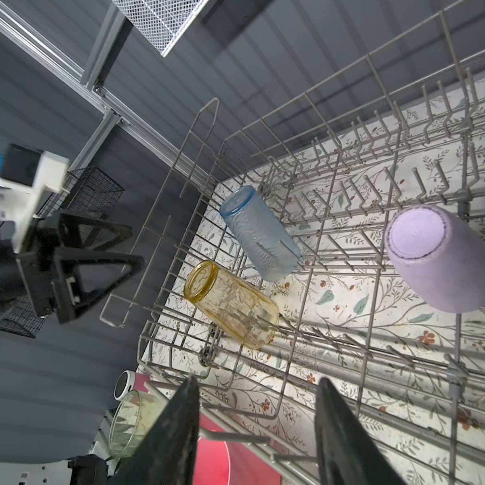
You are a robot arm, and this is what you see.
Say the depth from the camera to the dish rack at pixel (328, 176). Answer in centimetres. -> Approximately 56.6 centimetres
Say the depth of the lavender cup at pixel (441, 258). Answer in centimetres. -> Approximately 21.0 centimetres
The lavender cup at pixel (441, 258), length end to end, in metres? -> Approximately 0.115 metres
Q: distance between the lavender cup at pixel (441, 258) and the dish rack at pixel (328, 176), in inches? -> Approximately 15.0 inches
